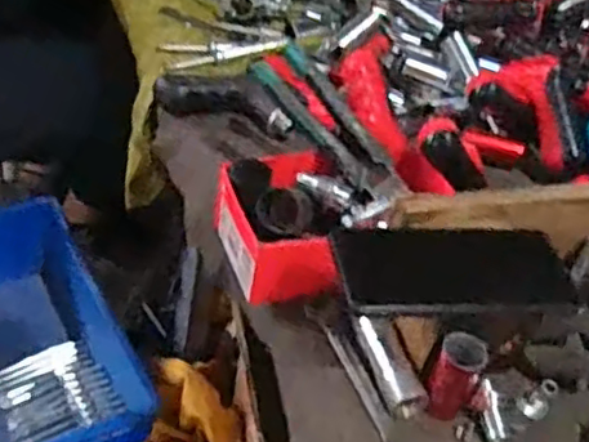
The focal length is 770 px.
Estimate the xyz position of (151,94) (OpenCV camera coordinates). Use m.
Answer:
(-0.149, -0.131, 0.799)

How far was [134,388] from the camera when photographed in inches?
38.21

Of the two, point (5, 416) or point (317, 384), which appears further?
point (5, 416)

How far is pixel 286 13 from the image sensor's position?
936 millimetres

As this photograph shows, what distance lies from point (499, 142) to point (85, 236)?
739mm

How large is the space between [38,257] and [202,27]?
1.513ft

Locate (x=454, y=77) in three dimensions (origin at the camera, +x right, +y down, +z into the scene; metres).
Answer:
(0.173, -0.155, 0.840)

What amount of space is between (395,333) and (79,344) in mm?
634

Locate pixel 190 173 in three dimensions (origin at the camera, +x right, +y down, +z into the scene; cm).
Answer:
(-10.0, -4.6, 73.6)

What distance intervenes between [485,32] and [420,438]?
1.695ft

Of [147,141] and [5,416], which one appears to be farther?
[5,416]

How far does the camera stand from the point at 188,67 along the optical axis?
2.693 ft

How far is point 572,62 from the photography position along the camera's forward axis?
85.4 cm

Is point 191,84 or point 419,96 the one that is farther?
point 419,96

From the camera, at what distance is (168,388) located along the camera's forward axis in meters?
0.909

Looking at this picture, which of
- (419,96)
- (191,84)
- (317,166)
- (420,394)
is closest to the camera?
(420,394)

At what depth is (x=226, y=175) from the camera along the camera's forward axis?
618 millimetres

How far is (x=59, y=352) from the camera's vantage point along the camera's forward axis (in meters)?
1.057

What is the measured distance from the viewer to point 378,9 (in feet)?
2.864

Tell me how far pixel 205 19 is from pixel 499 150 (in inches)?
14.91

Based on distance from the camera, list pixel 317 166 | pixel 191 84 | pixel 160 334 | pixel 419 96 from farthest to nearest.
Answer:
pixel 160 334 → pixel 419 96 → pixel 191 84 → pixel 317 166

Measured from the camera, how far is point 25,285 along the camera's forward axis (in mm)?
1130

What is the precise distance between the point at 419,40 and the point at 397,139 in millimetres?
199
